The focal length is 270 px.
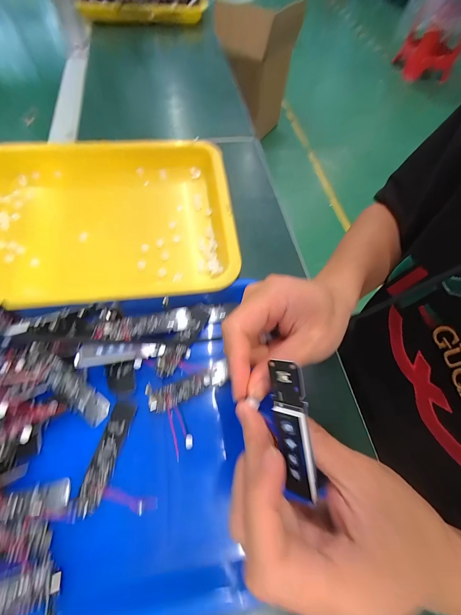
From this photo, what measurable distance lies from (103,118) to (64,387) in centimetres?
119.5

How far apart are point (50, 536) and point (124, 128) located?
1.376 metres

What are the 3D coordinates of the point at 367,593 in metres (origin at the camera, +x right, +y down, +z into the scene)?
(0.050, 0.105, 0.099)

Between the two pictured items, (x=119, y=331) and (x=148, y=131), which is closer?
(x=119, y=331)

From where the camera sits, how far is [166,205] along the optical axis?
14.49 inches

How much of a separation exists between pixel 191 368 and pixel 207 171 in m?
0.294

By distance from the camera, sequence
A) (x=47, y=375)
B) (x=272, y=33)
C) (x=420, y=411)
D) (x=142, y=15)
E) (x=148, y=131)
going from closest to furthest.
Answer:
(x=47, y=375)
(x=420, y=411)
(x=142, y=15)
(x=148, y=131)
(x=272, y=33)

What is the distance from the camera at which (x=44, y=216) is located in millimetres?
338

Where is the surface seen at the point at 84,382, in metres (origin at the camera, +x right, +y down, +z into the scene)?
(-0.131, 0.067, 0.241)

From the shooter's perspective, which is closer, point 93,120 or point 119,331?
point 119,331

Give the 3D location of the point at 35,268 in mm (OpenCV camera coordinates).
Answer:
(-223, -45, 307)

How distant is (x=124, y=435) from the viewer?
23.0cm

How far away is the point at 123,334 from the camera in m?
0.262

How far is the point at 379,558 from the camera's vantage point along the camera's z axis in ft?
0.359

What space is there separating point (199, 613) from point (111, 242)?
13.34 inches

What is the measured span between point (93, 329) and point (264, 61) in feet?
6.493

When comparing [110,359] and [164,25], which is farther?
[164,25]

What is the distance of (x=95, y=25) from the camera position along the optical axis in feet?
2.200

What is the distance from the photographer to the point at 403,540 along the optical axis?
0.117 metres

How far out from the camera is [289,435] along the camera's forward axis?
138 millimetres

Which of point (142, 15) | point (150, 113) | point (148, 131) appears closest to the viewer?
point (142, 15)

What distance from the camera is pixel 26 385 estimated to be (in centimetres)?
23.0

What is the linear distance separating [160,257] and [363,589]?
310mm
